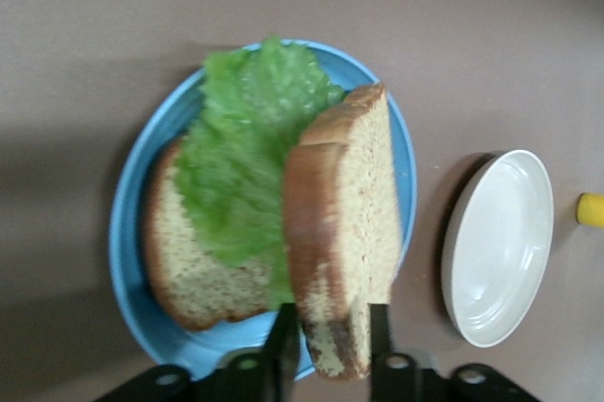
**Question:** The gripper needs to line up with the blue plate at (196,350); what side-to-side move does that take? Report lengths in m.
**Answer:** 0.080 m to the left

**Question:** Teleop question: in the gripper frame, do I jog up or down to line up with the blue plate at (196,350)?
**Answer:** down

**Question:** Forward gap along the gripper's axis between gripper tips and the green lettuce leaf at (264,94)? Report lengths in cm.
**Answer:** 4.6 cm

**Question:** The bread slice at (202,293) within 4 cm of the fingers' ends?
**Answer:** no

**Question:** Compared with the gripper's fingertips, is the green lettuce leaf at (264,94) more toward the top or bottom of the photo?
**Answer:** top

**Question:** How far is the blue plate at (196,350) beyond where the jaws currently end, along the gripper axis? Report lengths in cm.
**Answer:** 6.7 cm

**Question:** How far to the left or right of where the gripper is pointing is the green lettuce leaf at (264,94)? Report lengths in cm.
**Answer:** 3.5 cm to the left

